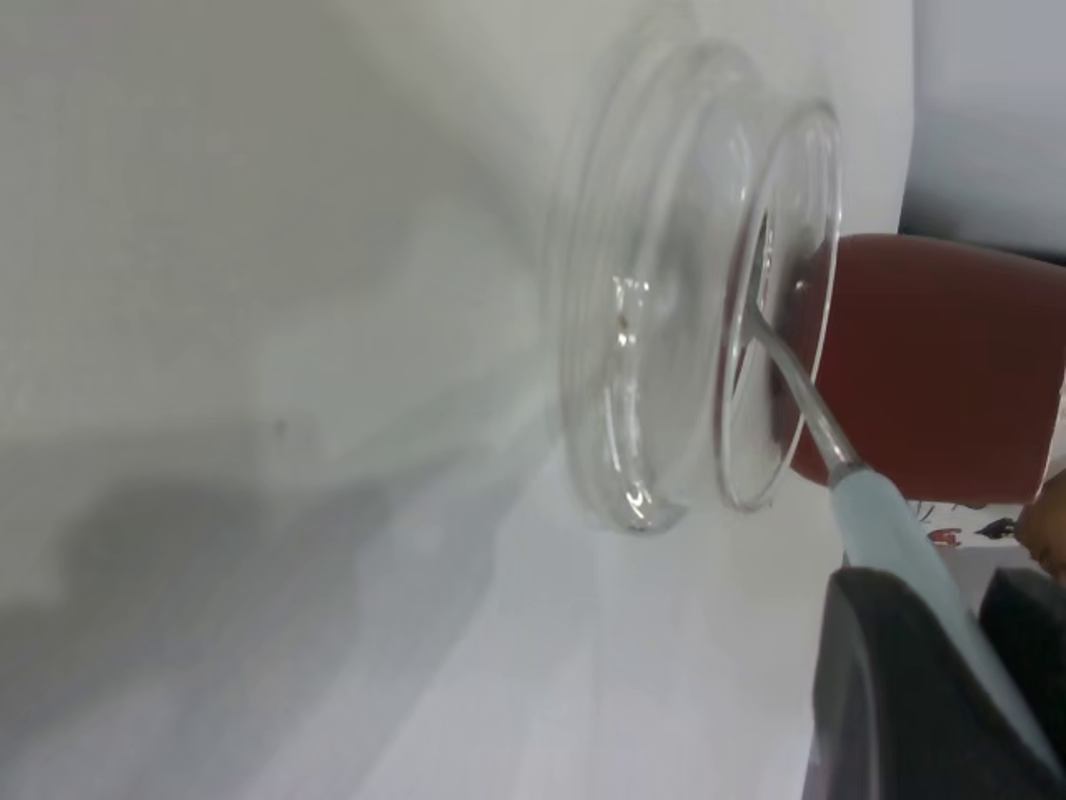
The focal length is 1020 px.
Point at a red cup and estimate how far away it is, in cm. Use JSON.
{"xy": [950, 365], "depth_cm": 31.7}
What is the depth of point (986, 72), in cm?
80.8
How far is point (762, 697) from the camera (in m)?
0.490
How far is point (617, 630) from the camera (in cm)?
23.5
